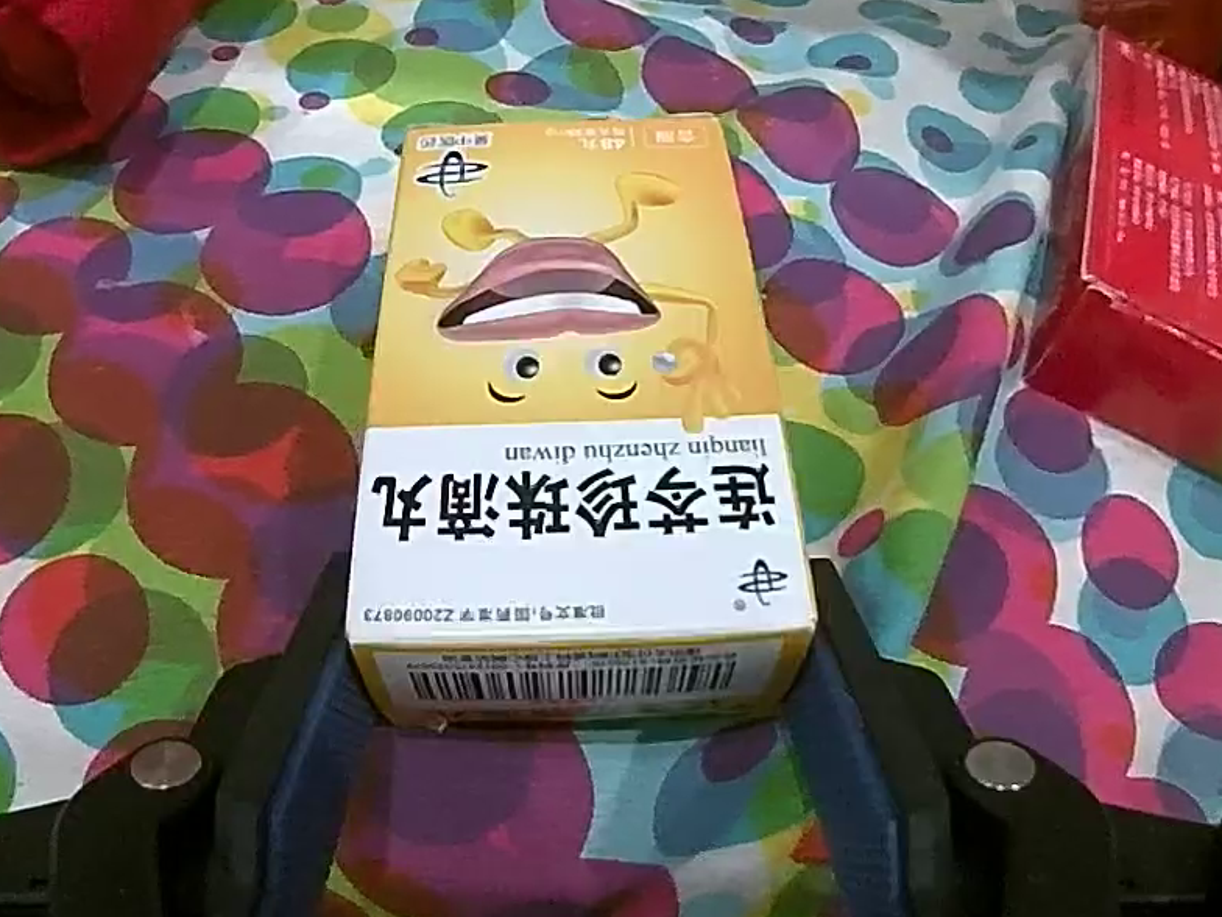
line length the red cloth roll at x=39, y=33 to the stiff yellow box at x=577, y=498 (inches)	5
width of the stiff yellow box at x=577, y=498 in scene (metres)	0.05
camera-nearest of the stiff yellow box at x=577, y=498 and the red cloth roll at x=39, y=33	stiff yellow box
